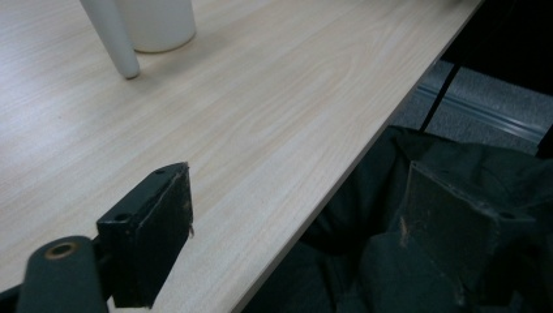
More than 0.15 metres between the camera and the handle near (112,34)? yes
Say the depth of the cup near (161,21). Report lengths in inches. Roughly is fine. 9 inches
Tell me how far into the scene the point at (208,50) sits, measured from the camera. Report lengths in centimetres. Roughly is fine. 26 centimetres
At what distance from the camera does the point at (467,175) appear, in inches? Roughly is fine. 11 inches
